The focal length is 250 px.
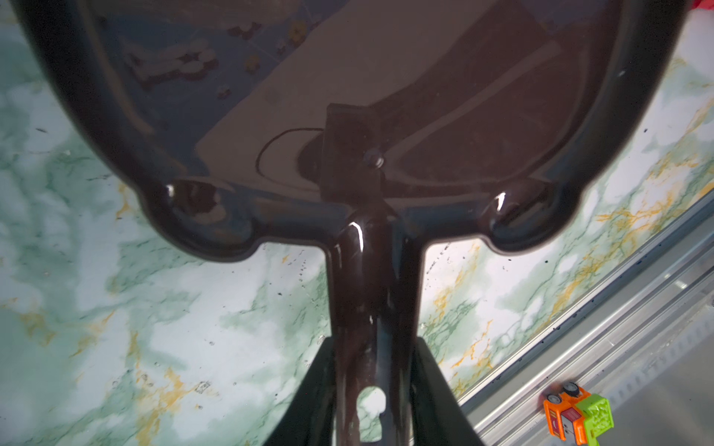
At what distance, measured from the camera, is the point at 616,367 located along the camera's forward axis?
0.25m

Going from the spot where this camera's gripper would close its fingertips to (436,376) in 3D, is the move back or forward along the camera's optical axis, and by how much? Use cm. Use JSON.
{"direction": "back", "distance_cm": 2.8}

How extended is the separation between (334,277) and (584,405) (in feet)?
0.94

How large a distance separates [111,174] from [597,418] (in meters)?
0.38

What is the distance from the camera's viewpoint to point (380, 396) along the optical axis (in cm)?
6.5

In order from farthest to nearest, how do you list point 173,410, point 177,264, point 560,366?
1. point 560,366
2. point 173,410
3. point 177,264

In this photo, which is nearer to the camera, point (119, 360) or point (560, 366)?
point (119, 360)

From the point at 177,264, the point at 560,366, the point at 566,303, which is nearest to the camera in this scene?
the point at 177,264

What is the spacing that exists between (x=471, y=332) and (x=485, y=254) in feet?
0.20

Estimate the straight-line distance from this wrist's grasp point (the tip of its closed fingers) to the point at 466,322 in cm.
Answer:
11.8

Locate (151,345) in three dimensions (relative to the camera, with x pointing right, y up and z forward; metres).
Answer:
(-0.121, -0.071, 0.136)

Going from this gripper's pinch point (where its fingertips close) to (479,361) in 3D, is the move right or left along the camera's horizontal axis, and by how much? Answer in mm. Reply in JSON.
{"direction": "right", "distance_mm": 86}

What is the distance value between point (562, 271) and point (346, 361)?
18.9cm

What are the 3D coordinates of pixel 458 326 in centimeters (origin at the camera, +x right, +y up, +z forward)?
(6.3, -8.3, 18.3)

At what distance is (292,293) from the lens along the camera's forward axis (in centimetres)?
14.6

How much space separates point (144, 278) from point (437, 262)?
0.530ft

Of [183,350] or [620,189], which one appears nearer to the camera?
[183,350]

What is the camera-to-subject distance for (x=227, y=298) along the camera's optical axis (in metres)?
0.14

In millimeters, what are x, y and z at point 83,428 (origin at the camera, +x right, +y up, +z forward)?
(-163, -117, 142)

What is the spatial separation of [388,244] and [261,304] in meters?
0.10

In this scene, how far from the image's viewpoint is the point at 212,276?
5.22 inches

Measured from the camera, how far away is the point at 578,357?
23.3 cm

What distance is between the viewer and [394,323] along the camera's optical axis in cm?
8.0

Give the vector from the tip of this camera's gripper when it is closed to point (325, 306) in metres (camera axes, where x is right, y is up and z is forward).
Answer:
(-0.028, -0.006, 0.059)

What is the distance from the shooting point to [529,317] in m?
0.20

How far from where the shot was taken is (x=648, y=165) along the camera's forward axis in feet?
0.59

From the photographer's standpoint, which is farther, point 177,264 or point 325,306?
point 325,306
